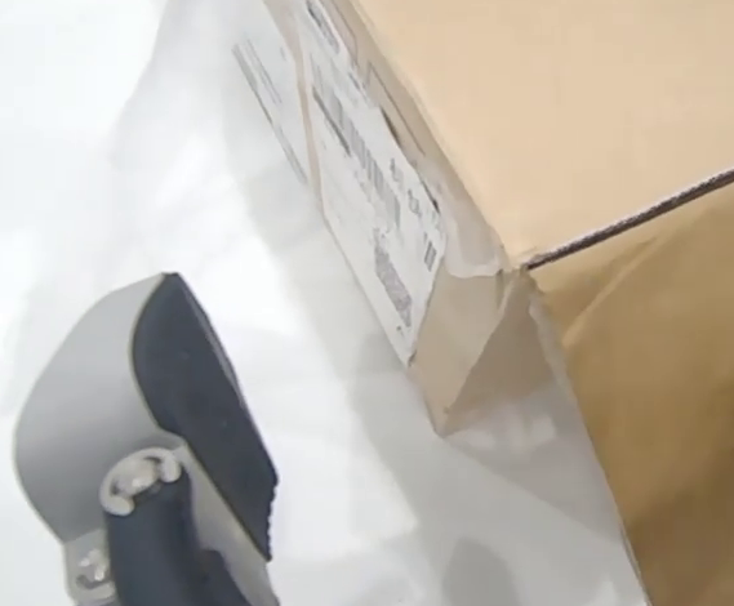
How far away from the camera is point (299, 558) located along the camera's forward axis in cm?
23.9

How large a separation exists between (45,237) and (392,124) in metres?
0.211

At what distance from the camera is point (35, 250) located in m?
0.287

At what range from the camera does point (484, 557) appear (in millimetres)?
237

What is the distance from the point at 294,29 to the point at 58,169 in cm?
16.9

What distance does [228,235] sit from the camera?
0.950ft

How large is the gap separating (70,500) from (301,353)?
0.183 m

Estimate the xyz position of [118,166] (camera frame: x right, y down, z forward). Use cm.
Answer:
(-11.1, -6.1, 30.2)

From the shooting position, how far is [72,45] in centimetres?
32.7

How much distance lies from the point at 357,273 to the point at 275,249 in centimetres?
5.4

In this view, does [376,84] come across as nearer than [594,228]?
No

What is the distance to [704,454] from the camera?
107mm

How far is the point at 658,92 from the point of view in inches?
4.42

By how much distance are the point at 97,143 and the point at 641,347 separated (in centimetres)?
27.7

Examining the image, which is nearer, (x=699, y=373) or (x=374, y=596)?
(x=699, y=373)

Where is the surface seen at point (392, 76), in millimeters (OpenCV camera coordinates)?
(5, -43, 119)

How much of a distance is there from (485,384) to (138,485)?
0.121 metres

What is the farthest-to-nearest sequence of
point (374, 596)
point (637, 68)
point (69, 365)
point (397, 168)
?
point (374, 596) → point (397, 168) → point (637, 68) → point (69, 365)

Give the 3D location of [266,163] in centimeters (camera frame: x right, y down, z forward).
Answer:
(-4.6, -6.6, 30.3)

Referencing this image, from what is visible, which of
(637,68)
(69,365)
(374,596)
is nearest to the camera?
(69,365)

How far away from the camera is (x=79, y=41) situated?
328mm

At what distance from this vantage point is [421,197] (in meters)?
0.132

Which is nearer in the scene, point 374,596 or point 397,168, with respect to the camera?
point 397,168
